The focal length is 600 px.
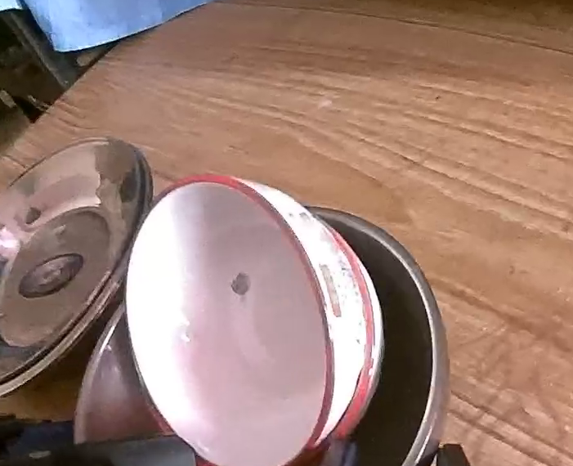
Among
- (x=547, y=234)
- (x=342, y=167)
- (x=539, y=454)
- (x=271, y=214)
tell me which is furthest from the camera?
(x=342, y=167)

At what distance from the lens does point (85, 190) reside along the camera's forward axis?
1.138ft

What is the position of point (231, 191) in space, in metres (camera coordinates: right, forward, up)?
(-0.013, 0.145, 0.010)

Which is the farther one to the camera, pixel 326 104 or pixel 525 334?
pixel 326 104

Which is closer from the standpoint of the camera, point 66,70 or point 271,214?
point 271,214

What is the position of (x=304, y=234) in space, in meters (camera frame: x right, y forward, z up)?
(0.004, 0.133, 0.000)

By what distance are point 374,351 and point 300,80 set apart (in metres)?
0.251

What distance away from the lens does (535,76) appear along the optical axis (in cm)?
28.0

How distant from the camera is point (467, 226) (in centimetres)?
23.8

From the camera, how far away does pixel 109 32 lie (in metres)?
0.495

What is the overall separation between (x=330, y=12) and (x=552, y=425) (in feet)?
1.042

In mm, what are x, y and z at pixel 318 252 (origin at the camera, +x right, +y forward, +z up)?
(7, 132, -4)

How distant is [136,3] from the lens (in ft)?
1.628

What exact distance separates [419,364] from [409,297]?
1.6 centimetres

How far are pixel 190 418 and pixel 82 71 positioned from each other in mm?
467

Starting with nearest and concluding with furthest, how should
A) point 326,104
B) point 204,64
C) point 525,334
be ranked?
point 525,334
point 326,104
point 204,64

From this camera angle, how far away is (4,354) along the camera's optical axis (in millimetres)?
290

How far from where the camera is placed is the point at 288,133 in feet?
1.074

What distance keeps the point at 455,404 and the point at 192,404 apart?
0.090 meters

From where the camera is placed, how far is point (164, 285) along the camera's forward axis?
0.512ft

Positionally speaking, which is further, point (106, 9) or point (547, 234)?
point (106, 9)

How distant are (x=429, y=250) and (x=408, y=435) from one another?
120 millimetres

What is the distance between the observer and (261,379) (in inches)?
5.55
